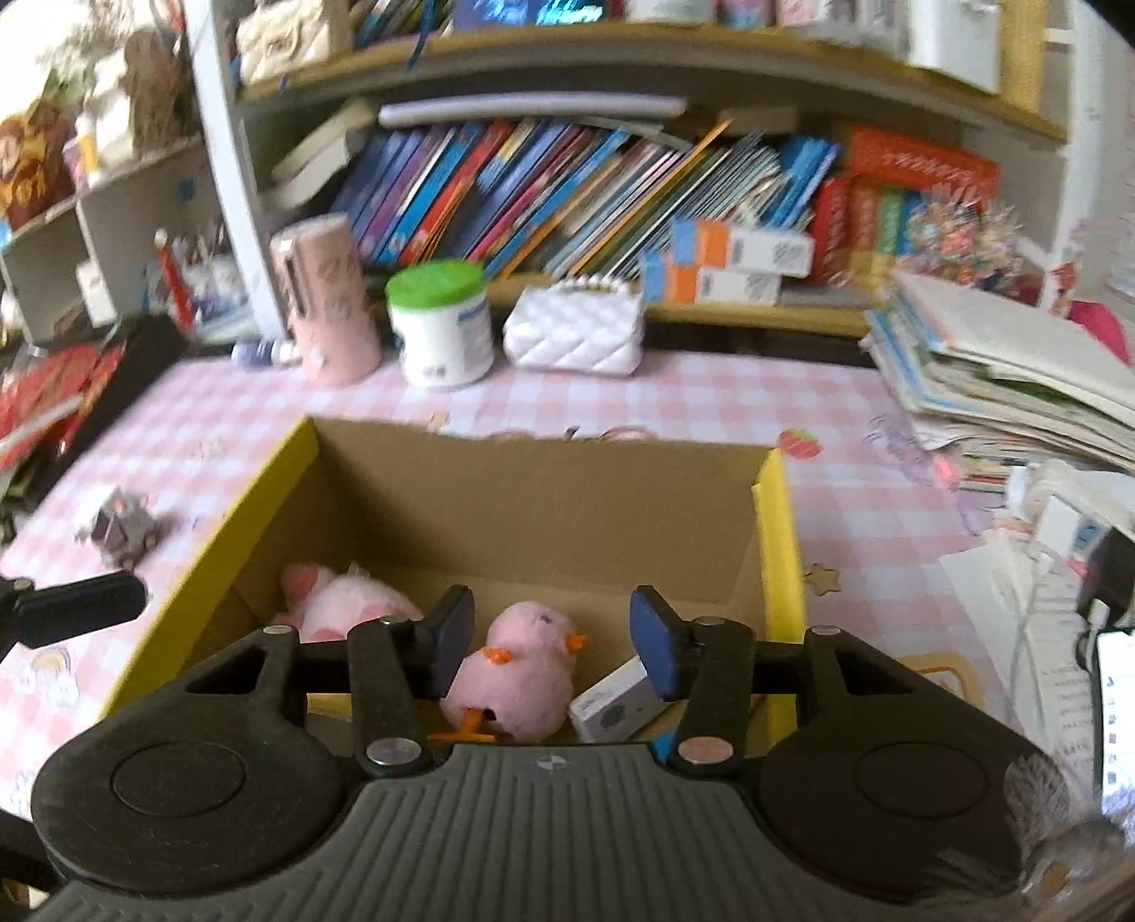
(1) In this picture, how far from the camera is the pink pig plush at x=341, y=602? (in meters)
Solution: 0.229
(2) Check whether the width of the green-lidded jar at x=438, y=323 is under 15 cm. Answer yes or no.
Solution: yes
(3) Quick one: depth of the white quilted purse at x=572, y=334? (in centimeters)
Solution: 46.1
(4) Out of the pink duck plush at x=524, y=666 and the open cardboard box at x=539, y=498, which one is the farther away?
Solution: open cardboard box
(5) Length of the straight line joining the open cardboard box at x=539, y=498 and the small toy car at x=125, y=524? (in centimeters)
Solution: 34.8
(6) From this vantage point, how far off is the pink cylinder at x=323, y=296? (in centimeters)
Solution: 45.5
